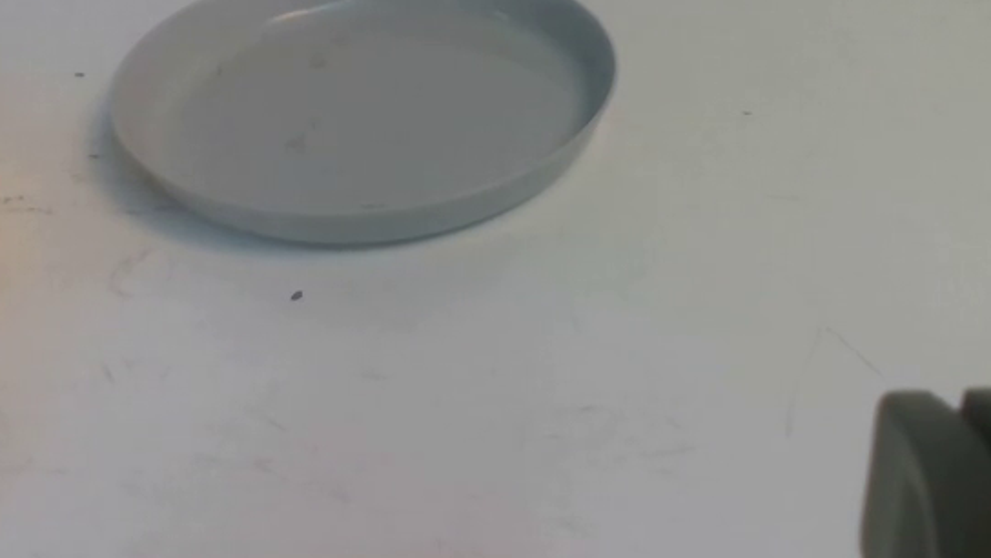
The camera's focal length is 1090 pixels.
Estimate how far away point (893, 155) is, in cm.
39.9
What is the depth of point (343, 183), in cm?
38.2
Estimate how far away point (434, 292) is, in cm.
34.0
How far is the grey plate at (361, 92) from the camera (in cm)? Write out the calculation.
Actual size ≈ 18.3 cm
Edge pixels: (107, 124), (614, 80)
Size in pixels = √((614 − 107)² + (124 − 80)²) = 509 px
Distance from the camera = focal length × actual size ÷ size in pixels = 1090 × 18.3 ÷ 509 = 39.2 cm
